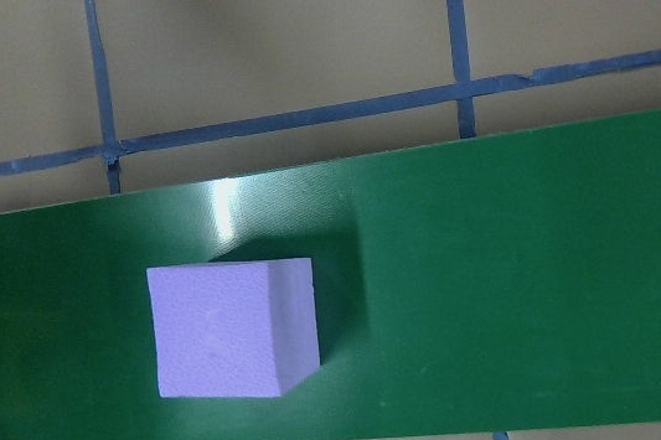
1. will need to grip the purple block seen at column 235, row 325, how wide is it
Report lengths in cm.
about 7.9 cm
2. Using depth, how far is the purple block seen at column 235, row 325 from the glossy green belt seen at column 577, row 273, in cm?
about 16.6 cm
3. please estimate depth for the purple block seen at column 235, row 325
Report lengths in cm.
about 25.2 cm
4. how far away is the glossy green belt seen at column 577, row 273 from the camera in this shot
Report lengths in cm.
about 28.4 cm
